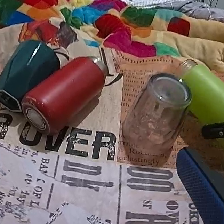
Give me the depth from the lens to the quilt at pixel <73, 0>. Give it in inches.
33.0 in

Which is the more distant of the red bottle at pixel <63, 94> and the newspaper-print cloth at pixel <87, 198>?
the red bottle

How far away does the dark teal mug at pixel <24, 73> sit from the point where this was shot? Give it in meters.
0.266 m

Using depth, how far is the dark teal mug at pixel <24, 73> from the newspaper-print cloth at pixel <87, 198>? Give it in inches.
6.7 in

